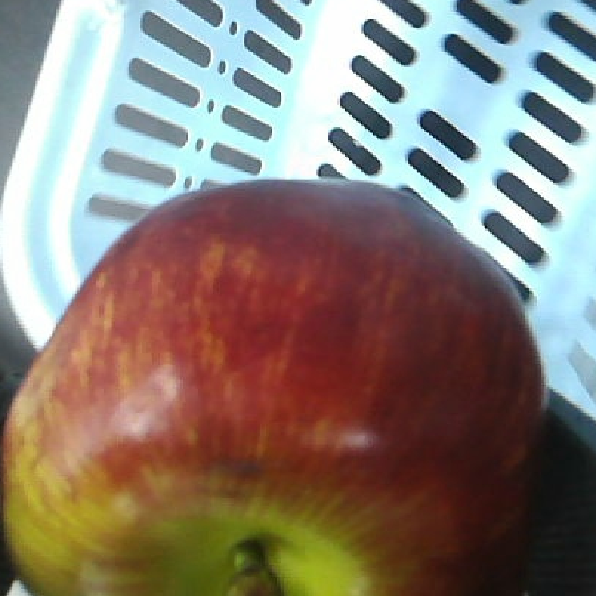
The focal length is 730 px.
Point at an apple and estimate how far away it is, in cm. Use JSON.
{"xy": [275, 417], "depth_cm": 8.0}
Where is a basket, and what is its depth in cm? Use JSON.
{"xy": [539, 74], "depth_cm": 31.7}
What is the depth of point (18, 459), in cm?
9.1
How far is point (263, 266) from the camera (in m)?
0.090
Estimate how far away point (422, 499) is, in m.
0.082
